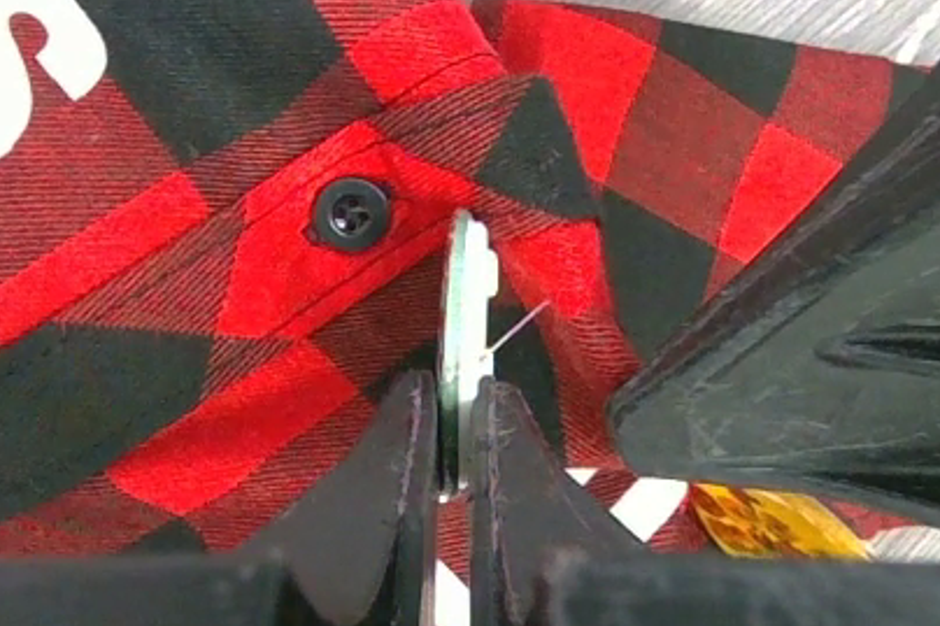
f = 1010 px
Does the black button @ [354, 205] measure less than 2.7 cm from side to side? yes
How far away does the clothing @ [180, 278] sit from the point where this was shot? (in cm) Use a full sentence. The clothing @ [180, 278] lies at roughly 15.2 cm from the camera.
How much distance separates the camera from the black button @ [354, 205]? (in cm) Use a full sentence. The depth of the black button @ [354, 205] is 15.4 cm.
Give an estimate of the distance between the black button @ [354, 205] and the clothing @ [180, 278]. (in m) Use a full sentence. The real-world distance between the black button @ [354, 205] and the clothing @ [180, 278] is approximately 0.028 m.
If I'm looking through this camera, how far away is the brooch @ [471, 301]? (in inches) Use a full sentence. Relative to the camera, the brooch @ [471, 301] sits at a depth of 5.4 in.
